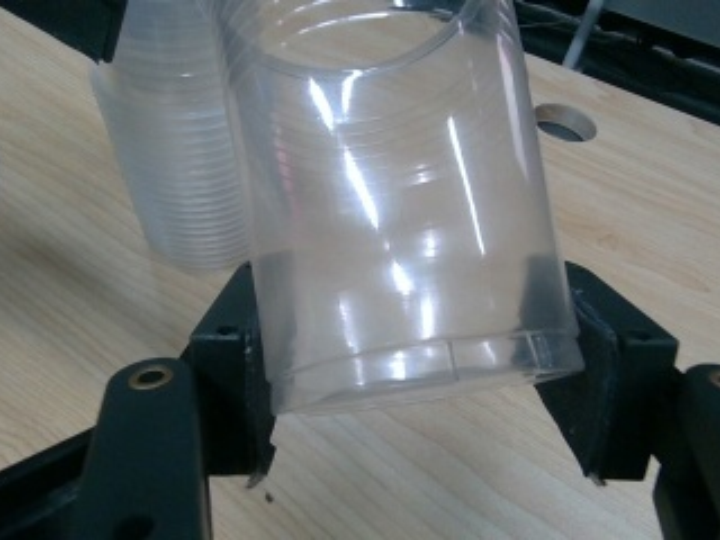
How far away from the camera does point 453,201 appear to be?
0.071 meters

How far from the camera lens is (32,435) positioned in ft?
0.623

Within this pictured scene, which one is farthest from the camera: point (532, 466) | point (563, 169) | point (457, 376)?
point (563, 169)

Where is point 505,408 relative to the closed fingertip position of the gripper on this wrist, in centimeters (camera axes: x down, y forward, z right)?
(5.5, 10.5, 5.6)

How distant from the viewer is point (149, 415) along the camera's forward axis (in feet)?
0.198

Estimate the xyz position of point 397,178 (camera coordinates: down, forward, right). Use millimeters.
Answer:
(-13, 70, 5)

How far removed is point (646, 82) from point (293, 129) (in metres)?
1.940

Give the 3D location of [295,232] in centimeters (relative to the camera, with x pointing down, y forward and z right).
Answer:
(-0.6, 7.3, -1.0)

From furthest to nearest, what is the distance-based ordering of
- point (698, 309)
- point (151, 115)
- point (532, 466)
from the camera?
point (698, 309)
point (532, 466)
point (151, 115)

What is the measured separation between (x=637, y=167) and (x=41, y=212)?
1.241 feet

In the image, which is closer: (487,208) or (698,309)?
(487,208)

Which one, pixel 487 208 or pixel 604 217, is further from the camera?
pixel 604 217

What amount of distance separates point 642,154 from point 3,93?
447 mm

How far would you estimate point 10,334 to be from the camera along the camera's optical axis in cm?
21.5

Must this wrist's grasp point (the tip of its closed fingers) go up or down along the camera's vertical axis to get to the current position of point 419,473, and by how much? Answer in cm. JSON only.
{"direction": "down", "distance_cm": 7.5}

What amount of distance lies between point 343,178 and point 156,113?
0.449ft

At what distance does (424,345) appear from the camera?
0.067 metres

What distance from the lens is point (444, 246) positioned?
0.070 metres

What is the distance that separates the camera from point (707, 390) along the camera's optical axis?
6.5cm

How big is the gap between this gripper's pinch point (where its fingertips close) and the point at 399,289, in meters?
0.044

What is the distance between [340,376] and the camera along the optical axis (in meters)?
0.066

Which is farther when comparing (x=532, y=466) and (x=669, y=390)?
(x=532, y=466)

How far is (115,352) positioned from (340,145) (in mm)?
187

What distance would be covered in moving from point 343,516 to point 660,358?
0.147 metres

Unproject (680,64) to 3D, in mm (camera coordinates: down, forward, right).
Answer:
(-736, 1734, 1146)

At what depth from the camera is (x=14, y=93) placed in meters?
0.326

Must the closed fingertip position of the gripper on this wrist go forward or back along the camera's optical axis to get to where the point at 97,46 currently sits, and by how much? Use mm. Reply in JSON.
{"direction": "forward", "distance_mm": 28}
